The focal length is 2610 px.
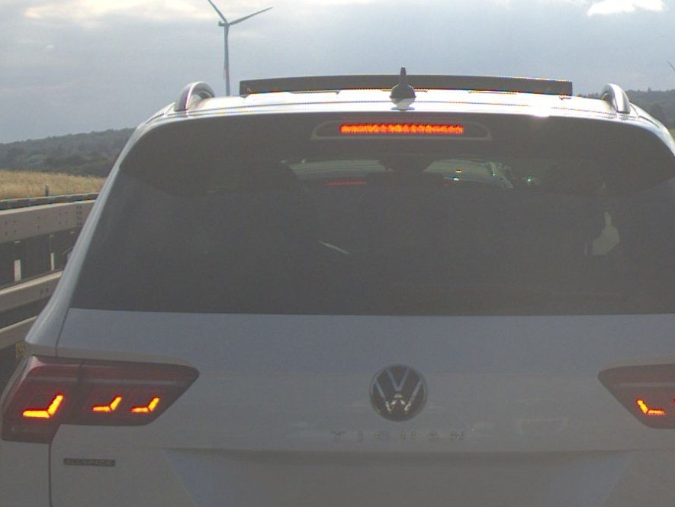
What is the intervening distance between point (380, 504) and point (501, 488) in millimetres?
239

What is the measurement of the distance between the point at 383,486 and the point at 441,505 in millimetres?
131

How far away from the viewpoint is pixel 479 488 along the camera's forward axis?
509 cm

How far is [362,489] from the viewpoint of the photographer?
5102 millimetres

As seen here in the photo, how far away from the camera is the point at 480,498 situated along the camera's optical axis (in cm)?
509

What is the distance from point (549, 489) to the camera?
5.39m

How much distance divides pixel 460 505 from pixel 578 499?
0.25 m

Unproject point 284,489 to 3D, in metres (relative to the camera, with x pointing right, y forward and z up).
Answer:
(-0.10, 5.11, -0.46)

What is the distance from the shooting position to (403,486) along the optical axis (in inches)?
202

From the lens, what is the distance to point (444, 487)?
519 centimetres

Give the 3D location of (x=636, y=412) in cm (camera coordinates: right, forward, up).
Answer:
(58, 506, -31)

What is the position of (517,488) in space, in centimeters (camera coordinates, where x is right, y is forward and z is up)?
(35, 510, -45)

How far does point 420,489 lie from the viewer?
509cm

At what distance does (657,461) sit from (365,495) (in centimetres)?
58

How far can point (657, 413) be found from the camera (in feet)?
16.6

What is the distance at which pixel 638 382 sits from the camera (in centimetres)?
505
